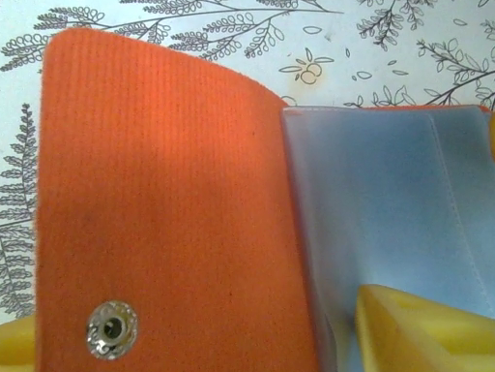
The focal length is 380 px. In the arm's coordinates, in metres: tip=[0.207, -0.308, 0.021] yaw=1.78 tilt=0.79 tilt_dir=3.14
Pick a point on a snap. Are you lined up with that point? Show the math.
Snap: at (112, 329)
Spot straight below the gripper: (243, 306)
Error right in the image ≈ -0.027 m
Error up in the image ≈ -0.001 m
Image right, in the arm's axes = (cos(yaw), sin(yaw)) = (cos(1.78), sin(1.78)) = (-0.208, 0.978)
Image up, in the arm's axes = (-sin(yaw), cos(yaw)) = (-0.978, -0.208)
Move = error right × image right + error up × image up = -0.027 × (-0.208, 0.978) + (-0.001) × (-0.978, -0.208) = (0.007, -0.026) m
Target = tip + move = (0.207, -0.308) + (0.007, -0.026) = (0.214, -0.334) m
Distance to move = √(0.007² + (-0.026)²) = 0.027 m
Lined up (within 0.02 m)? 0.027 ≥ 0.02, so no
